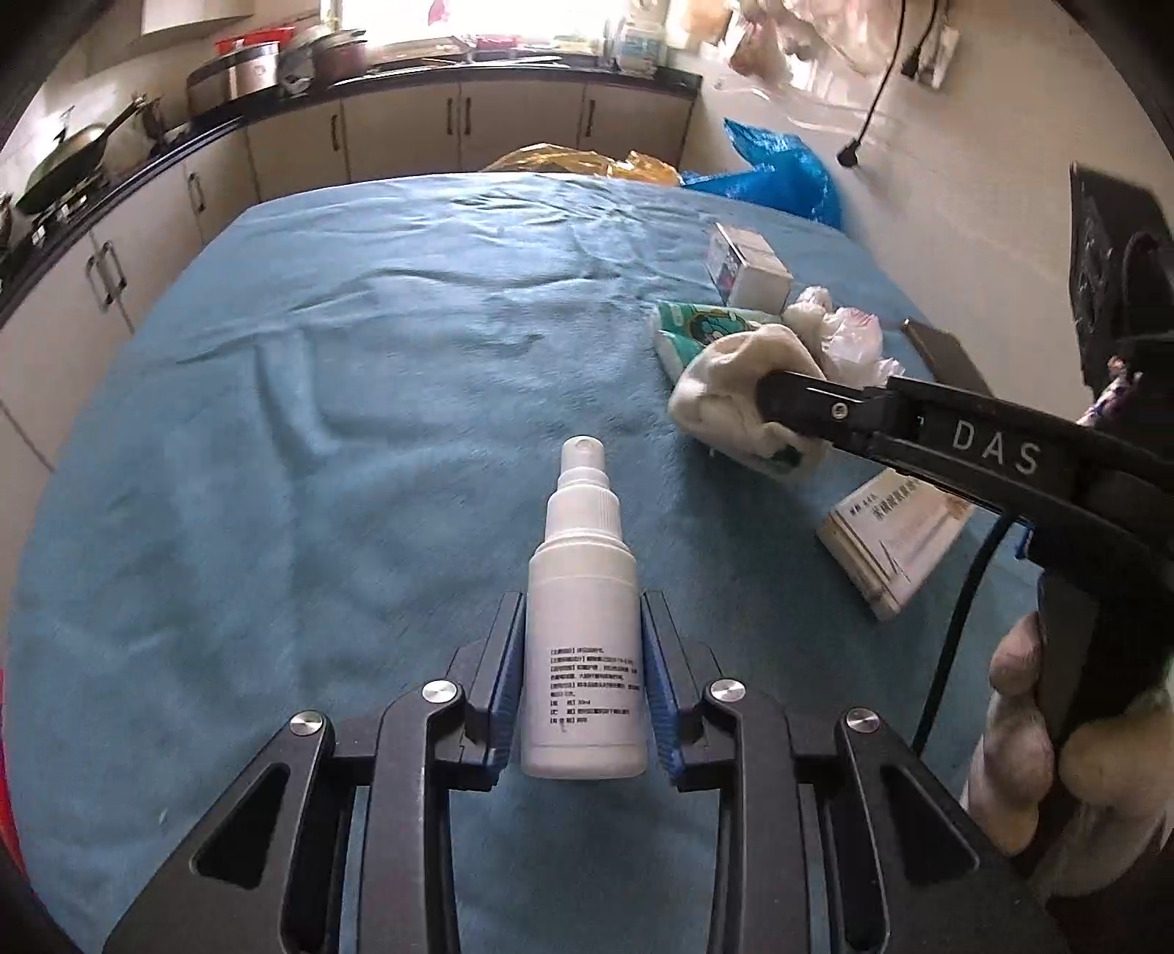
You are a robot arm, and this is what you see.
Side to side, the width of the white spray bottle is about 2.7 centimetres.
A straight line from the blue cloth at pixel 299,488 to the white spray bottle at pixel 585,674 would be 13.2 centimetres long.
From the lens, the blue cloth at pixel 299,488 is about 15.1 centimetres away.
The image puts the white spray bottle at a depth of 9.4 centimetres.
